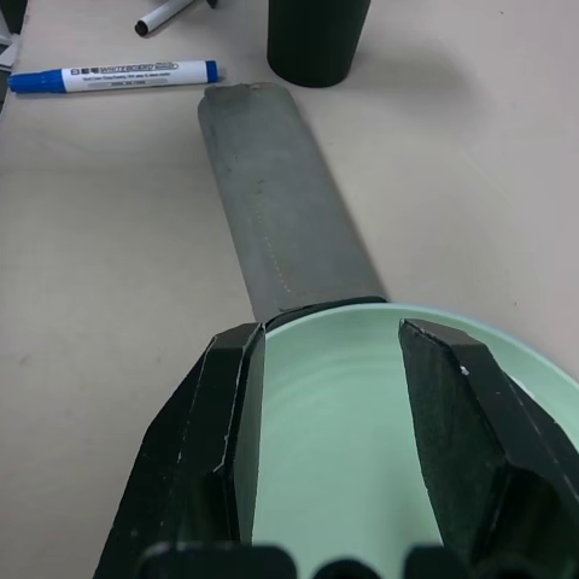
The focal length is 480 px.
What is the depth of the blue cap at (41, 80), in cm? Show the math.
Actual size ≈ 2.9 cm
Endpoints: (7, 80), (62, 80)
Size in the image = 62 - 7 = 55 px
Depth = focal length * actual size / size in the image = 480 * 2.9 / 55 = 25.3 cm
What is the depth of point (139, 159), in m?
0.241
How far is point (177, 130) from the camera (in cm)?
25.4
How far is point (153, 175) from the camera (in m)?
0.236
